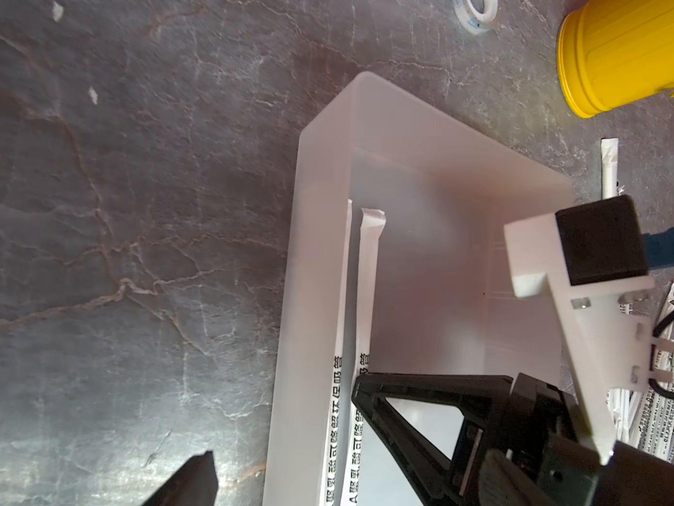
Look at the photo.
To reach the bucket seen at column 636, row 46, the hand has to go right.
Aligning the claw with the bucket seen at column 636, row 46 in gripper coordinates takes 234 millimeters right and 130 millimeters up.
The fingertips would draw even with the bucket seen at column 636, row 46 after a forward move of 250 millimeters.
